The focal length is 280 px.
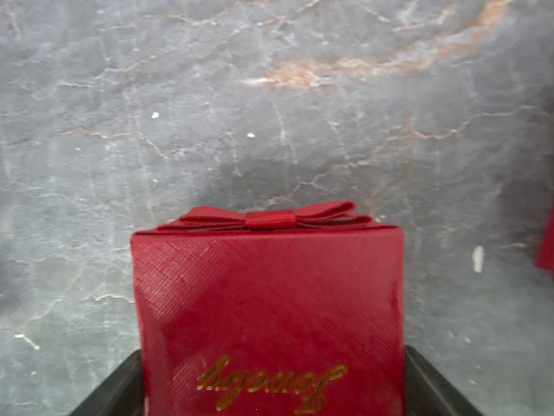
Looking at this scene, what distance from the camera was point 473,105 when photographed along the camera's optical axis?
0.105 m

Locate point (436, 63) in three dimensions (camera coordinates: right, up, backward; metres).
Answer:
(0.061, 0.052, -0.107)

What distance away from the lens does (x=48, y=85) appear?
139 mm

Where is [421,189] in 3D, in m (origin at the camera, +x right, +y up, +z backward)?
(0.055, 0.007, -0.108)

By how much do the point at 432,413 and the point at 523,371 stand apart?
0.054 m

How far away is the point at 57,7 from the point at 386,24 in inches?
6.27

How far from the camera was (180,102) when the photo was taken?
0.413 feet

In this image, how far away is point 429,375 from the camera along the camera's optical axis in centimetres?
7.9

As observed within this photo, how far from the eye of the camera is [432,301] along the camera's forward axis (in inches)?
4.22

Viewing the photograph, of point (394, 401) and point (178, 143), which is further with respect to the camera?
point (178, 143)

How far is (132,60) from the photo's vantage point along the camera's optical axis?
130 millimetres

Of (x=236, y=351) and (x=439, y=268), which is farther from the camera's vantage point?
(x=439, y=268)

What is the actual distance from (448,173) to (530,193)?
27mm

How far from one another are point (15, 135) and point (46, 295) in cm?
7.8

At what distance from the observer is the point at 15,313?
0.141 m

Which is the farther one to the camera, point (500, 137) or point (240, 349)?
point (500, 137)

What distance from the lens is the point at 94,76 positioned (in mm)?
134
